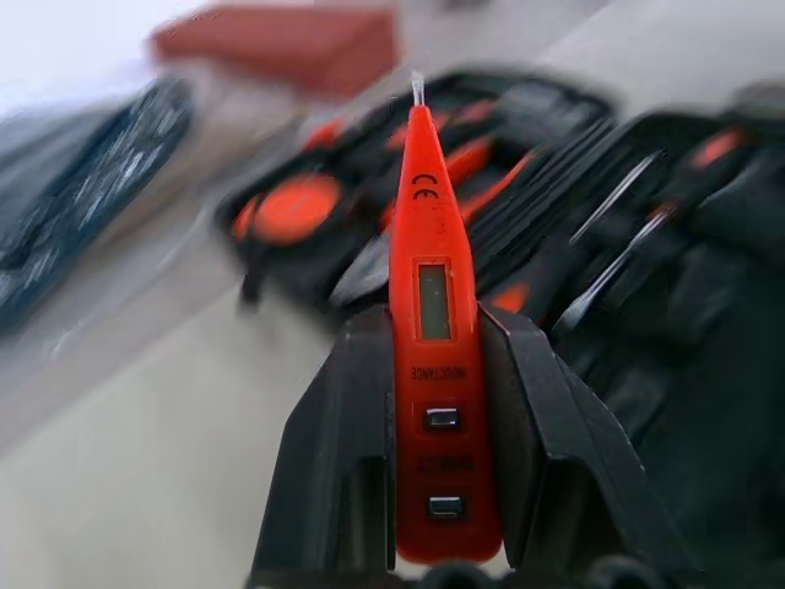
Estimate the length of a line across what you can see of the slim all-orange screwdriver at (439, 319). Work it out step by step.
Real size ≈ 1.5 cm
Edge pixels: (393, 321), (478, 318)
Size in the image = √((478 - 393)² + (321 - 318)²) = 85 px
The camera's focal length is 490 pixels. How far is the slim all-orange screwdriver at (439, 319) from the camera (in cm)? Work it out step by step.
Distance = focal length × real size / size in the image = 490 × 1.5 / 85 = 8.6 cm
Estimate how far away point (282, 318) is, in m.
0.23
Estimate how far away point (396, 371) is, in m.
0.08
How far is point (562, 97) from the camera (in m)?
0.31
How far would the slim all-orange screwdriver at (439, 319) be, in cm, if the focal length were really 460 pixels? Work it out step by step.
Distance = focal length × real size / size in the image = 460 × 1.5 / 85 = 8.1 cm
